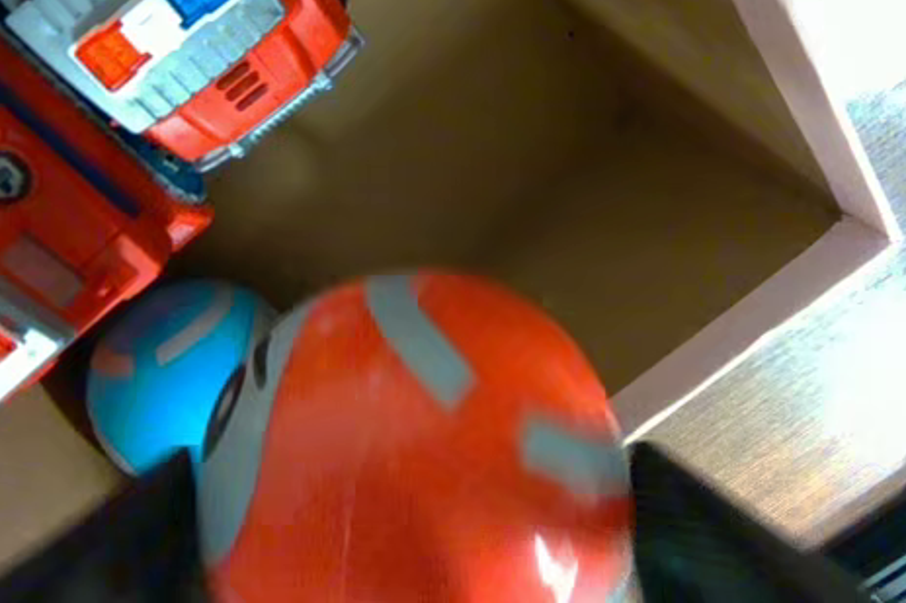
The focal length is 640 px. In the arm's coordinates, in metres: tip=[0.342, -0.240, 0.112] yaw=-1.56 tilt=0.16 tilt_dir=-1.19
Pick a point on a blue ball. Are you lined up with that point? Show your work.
Blue ball: pixel (186, 332)
Spot straight below the gripper: (364, 216)
Gap right in the image ≈ -0.049 m
Gap up in the image ≈ -0.014 m
Image right, in the arm's axes = (cos(yaw), sin(yaw)) = (cos(-1.56), sin(-1.56)) = (0.011, -1.000)
Image up, in the arm's axes = (-sin(yaw), cos(yaw)) = (1.000, 0.011)
Move = gap right × image right + gap up × image up = -0.049 × (0.011, -1.000) + (-0.014) × (1.000, 0.011) = (-0.015, 0.049) m
New position = tip + move = (0.342, -0.240) + (-0.015, 0.049) = (0.327, -0.191) m
Length of the move = √((-0.015)² + 0.049²) = 0.051 m
Lined up (within 0.02 m)? 0.051 ≥ 0.02, so no
